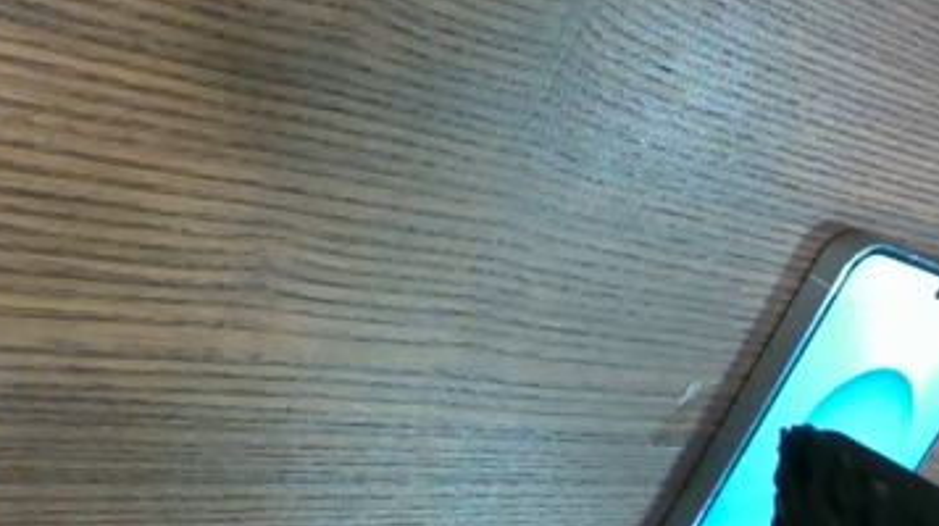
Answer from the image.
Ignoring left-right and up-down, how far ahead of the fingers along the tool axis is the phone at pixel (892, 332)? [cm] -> 8.4 cm
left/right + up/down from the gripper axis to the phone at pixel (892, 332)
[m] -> right by 0.113 m; down by 0.045 m
